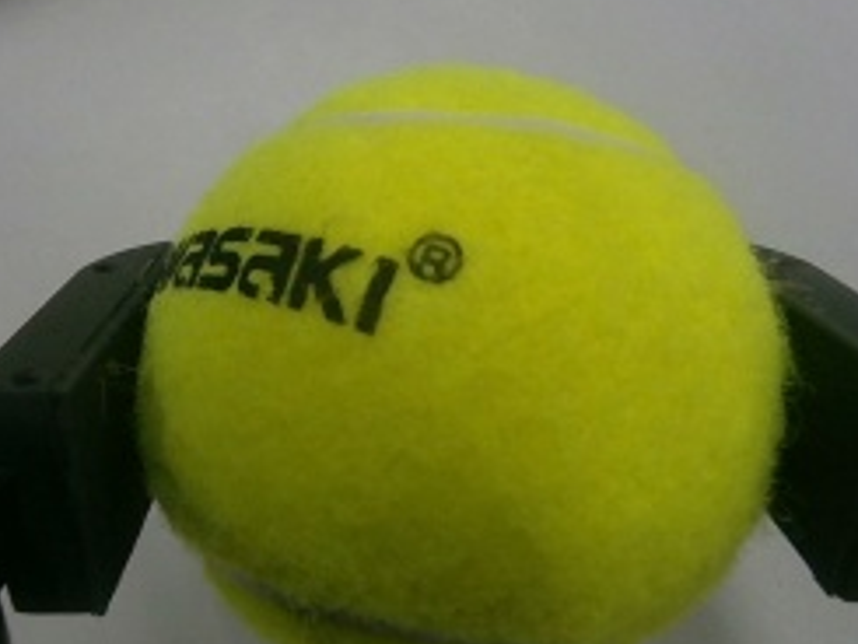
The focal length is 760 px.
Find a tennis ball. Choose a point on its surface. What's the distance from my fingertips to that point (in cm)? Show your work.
Where the fingertips would meet: pixel (444, 351), depth ≈ 11.2 cm
Tennis ball: pixel (464, 351), depth ≈ 6.6 cm
Forward = object depth - fingertip depth = 6.6 - 11.2 = -4.6 cm
Right of the fingertips ≈ -0.2 cm
Down from the fingertips ≈ -0.3 cm
Straight-line distance = √(forward² + right² + down²) = √((-4.6)² + (-0.2)² + (-0.3)²) = 4.6 cm
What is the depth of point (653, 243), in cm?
7.2
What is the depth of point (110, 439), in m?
0.08
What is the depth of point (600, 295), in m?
0.07
